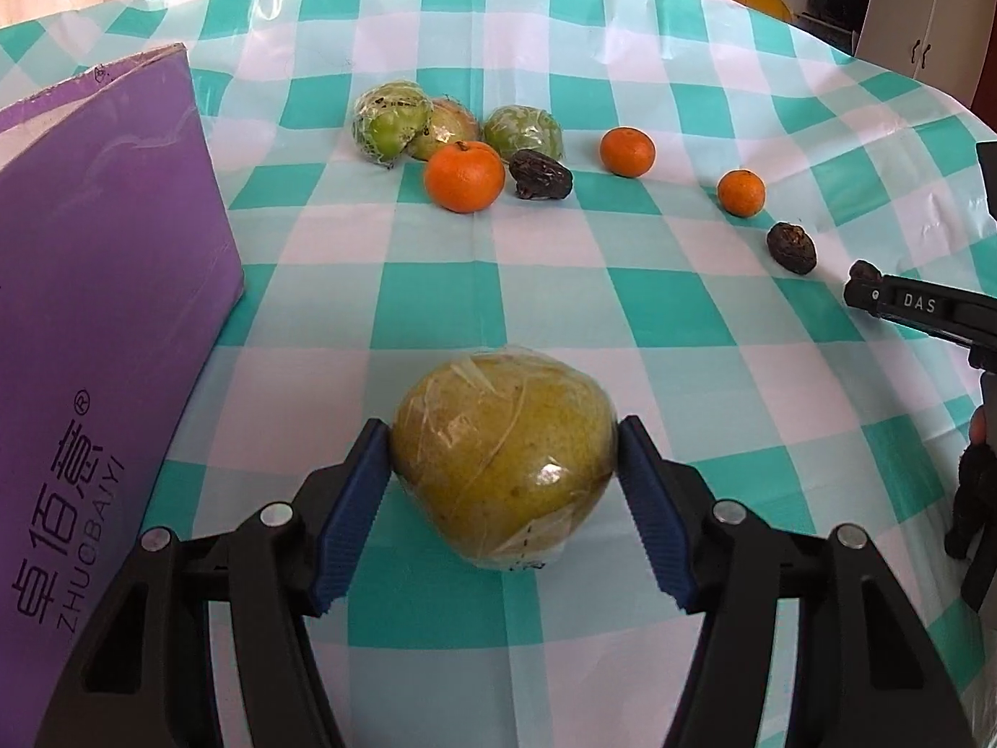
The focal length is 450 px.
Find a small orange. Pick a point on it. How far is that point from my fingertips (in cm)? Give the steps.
Where the fingertips would meet: at (504, 432), depth ≈ 13.1 cm
Small orange: at (464, 175), depth ≈ 23.4 cm
Ahead = object depth - fingertip depth = 23.4 - 13.1 = 10.3 cm
Right of the fingertips ≈ -2.2 cm
Down from the fingertips ≈ -11.2 cm
Distance = √(ahead² + right² + down²) = √(10.3² + (-2.2)² + (-11.2)²) = 15.4 cm
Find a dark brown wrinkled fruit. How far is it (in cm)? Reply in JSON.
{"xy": [541, 178], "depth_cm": 25.5}
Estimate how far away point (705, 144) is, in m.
0.344
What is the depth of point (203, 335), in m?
0.153
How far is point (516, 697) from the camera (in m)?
0.091
